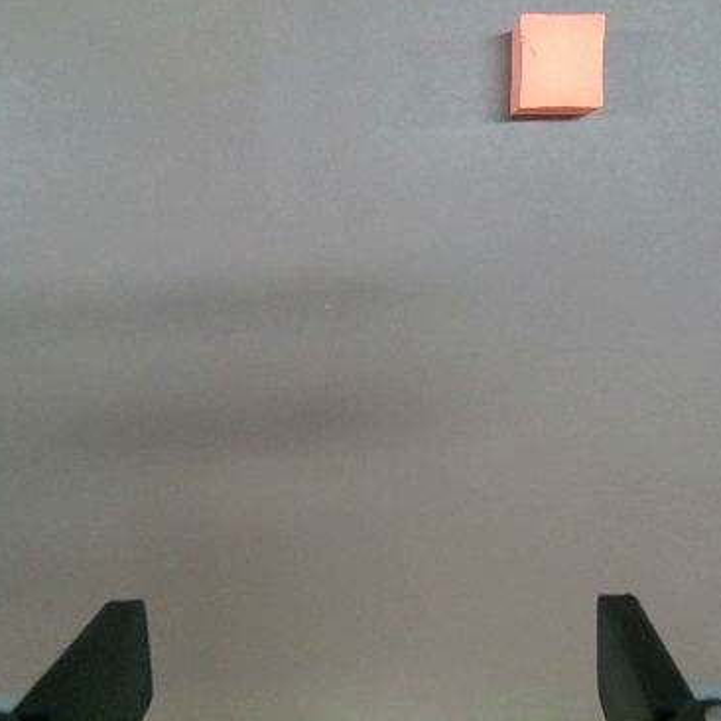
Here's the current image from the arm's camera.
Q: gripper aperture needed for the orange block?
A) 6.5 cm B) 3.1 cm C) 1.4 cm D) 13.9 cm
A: A)
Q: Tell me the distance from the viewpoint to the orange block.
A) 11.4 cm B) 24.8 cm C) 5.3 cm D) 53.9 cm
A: D)
